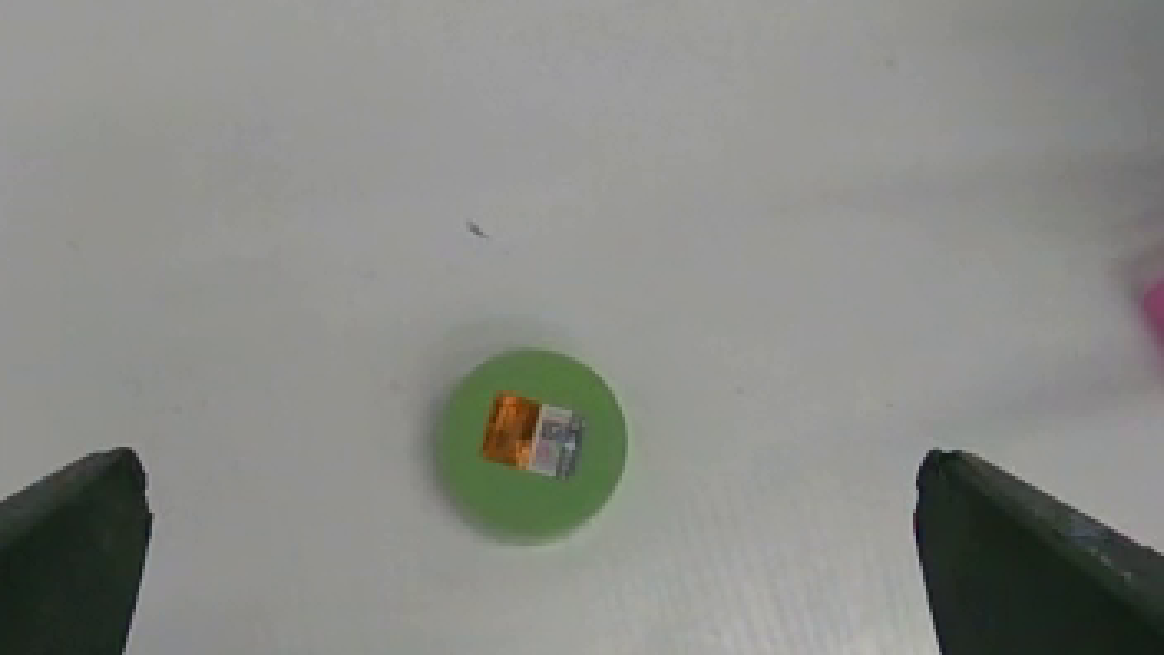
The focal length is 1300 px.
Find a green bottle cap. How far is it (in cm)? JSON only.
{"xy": [530, 428], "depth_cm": 33.1}
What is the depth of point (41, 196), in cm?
36.7
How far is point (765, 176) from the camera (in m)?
0.373
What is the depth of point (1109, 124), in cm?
38.0
